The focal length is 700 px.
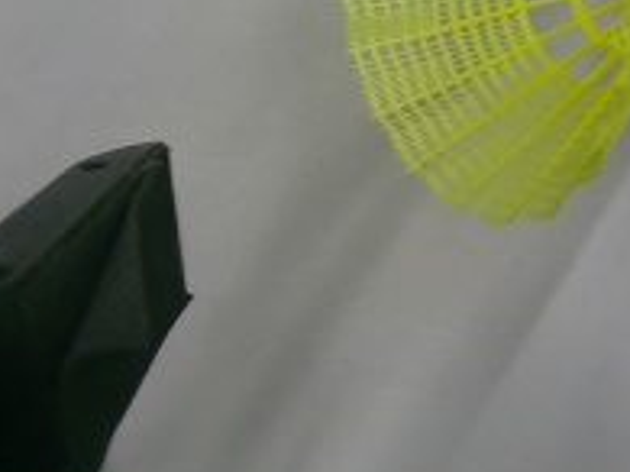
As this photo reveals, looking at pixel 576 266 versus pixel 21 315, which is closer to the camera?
pixel 21 315

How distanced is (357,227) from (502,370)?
5.5 centimetres

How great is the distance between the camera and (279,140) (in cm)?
17.3

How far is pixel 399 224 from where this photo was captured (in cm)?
17.7

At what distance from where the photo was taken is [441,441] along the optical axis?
18.4cm

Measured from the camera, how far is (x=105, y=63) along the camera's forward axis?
16.9 centimetres

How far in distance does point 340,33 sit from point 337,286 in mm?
62

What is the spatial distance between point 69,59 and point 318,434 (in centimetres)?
10.8

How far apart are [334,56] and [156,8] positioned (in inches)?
1.66

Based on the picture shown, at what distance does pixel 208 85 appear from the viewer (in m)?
0.17

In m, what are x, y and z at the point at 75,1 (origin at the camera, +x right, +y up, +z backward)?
(-0.053, 0.053, -0.167)

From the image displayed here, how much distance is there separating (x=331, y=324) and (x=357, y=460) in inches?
1.44

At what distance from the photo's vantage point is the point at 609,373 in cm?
18.6

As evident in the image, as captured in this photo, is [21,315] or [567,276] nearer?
[21,315]

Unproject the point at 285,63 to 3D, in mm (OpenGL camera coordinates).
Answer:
(-6, 42, -172)

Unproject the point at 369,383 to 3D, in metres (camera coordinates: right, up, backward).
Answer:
(0.015, -0.038, -0.181)

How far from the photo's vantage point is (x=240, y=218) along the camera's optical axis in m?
0.17

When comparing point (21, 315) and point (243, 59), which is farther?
point (243, 59)

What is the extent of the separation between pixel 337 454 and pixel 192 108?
3.69 inches

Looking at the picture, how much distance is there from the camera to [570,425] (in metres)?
0.19

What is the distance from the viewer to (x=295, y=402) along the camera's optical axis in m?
0.18
